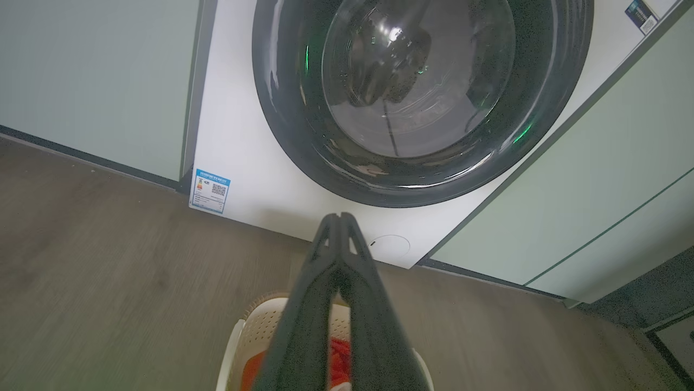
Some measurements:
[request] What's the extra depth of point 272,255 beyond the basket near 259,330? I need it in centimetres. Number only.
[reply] 22.0
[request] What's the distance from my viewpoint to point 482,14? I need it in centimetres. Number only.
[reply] 37.3
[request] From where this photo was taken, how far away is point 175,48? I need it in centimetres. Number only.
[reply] 39.5
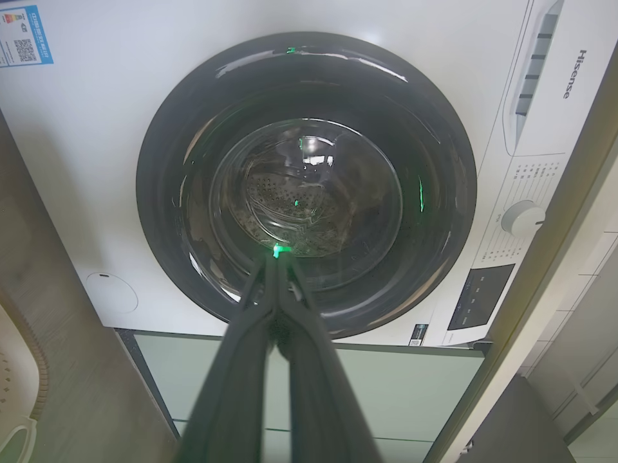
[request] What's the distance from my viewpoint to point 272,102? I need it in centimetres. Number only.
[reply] 38.7
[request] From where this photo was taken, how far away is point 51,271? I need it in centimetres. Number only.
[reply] 54.9
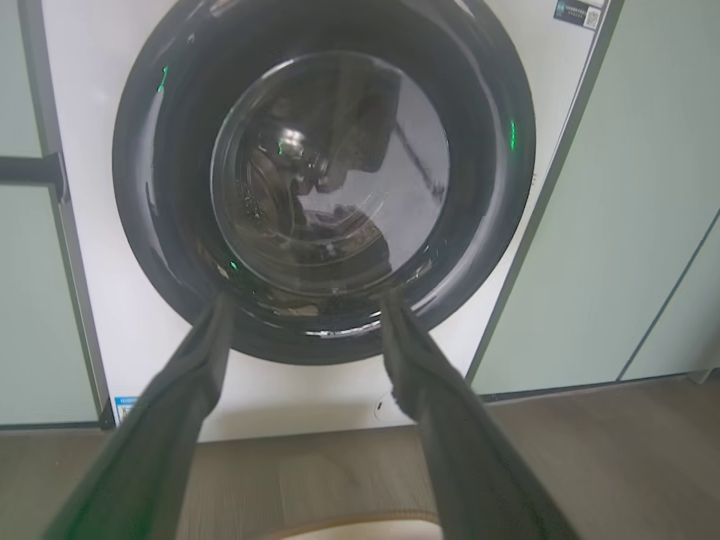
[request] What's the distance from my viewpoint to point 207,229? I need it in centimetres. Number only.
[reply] 41.5
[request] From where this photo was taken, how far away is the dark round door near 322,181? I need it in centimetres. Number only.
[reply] 45.5
